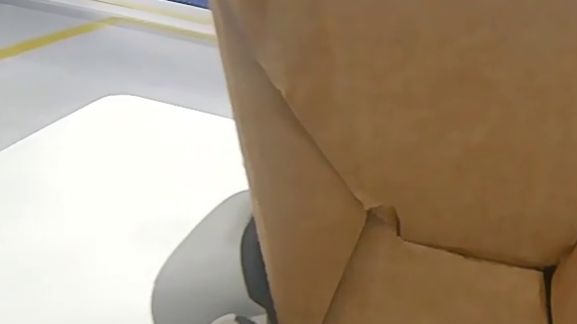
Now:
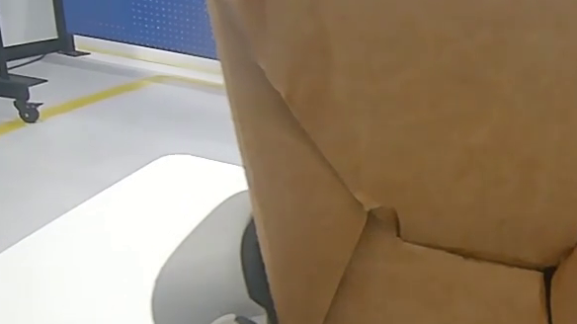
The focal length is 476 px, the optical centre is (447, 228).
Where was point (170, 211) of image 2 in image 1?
[108, 150]
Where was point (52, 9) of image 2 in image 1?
out of view
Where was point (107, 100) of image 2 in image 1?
[58, 43]
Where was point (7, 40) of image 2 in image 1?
out of view
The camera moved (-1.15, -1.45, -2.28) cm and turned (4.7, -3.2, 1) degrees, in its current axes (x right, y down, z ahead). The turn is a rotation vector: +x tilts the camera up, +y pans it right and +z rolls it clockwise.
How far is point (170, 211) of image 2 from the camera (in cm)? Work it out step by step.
Same point in image 1: (108, 150)
Lens distortion: too large to triangulate
Estimated depth ~ 49.0 cm
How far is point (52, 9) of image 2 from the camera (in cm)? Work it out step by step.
Same point in image 1: out of view, so can't triangulate
Estimated depth ~ 278.8 cm
